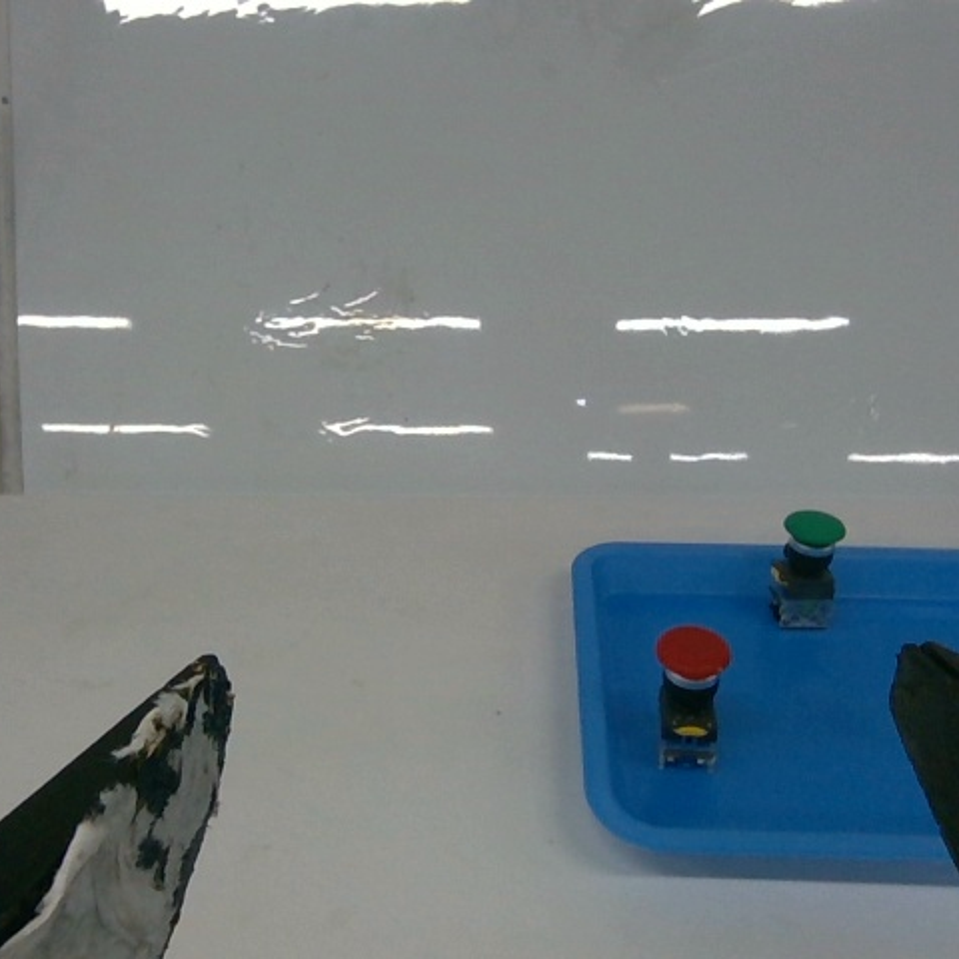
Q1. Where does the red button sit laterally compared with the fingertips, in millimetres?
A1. 92 millimetres to the right

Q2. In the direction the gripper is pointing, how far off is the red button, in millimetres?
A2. roughly 238 millimetres

